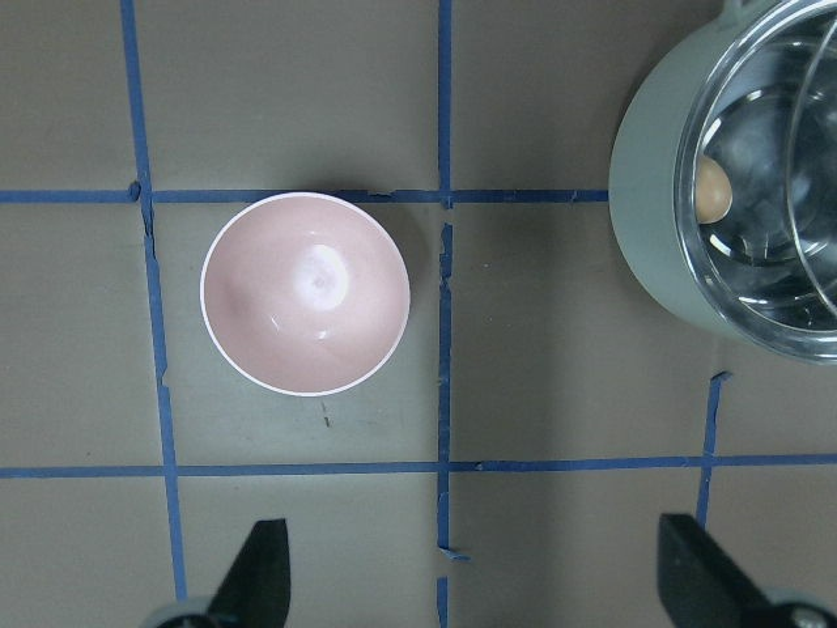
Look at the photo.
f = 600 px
Prompt: How much further along its pointing direction must the tool tip go to reach the level of the egg in cm?
Response: 28.2

Prompt: Compute the lateral displacement of the egg from the center of the fingertips. In cm, please.
Response: 19.4 right

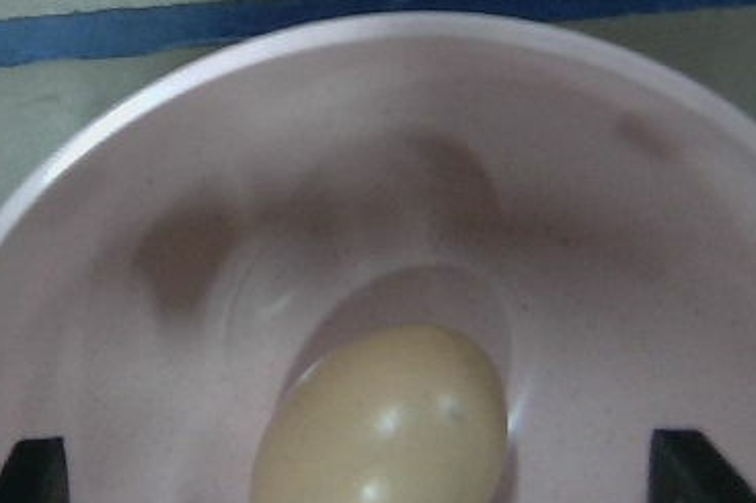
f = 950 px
Prompt: How much further along its pointing direction must the tool tip go to reach the level of the egg in cm?
Response: 0.9

Prompt: Compute the lateral displacement of the egg from the center of the fingertips. In cm, please.
Response: 0.6 right

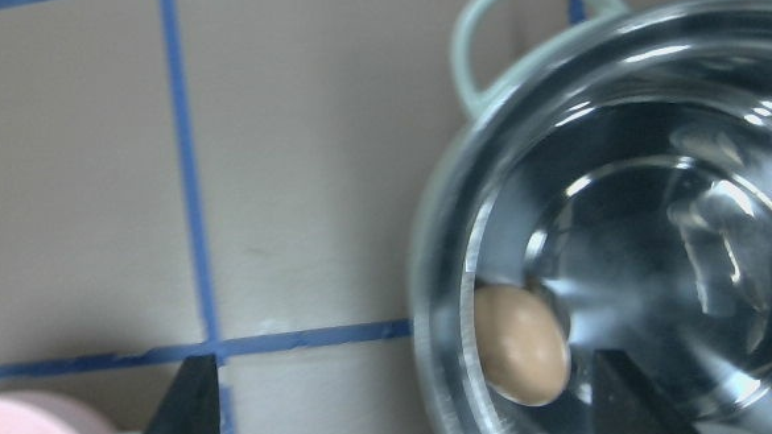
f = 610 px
Prompt: How much further along its pointing direction must the tool tip go to reach the level of the egg in cm?
Response: 13.2

Prompt: Compute the lateral displacement of the egg from the center of the fingertips. In cm, please.
Response: 6.9 right

